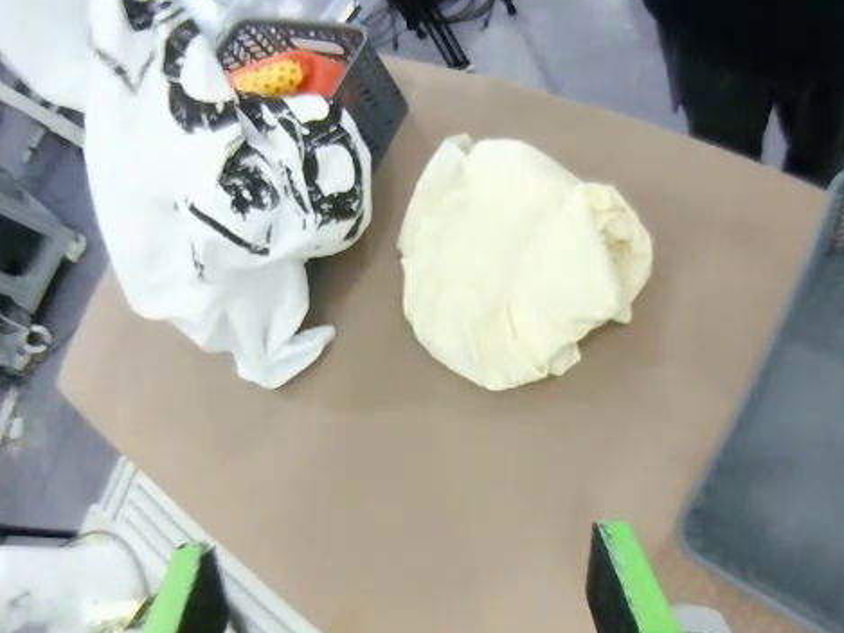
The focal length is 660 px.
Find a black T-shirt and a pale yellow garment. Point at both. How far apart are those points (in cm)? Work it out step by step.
Black T-shirt: at (781, 6), depth ≈ 51.9 cm
Pale yellow garment: at (526, 256), depth ≈ 54.1 cm
Offset in the image plane ≈ 38.9 cm
Depth offset = 54.1 − 51.9 = 2.2 cm
Total distance = √(offset in the image plane² + depth offset²) = √(38.9² + 2.2²) = 39.0 cm
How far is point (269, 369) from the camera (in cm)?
65.4
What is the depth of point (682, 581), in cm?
49.5
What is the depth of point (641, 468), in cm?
52.9
